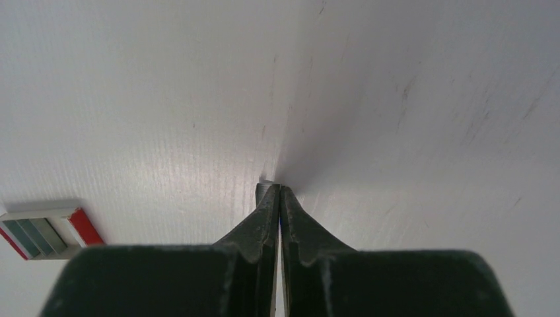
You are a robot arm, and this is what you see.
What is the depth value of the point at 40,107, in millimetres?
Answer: The depth is 150 mm.
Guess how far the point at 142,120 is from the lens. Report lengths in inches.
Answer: Its depth is about 5.7 in.
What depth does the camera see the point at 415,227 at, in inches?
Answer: Maybe 5.9 in.
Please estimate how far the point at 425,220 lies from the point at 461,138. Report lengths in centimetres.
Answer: About 4.7 cm, straight-line.
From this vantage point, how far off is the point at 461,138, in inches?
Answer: Its depth is about 4.9 in.
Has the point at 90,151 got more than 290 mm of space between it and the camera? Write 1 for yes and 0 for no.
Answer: 0
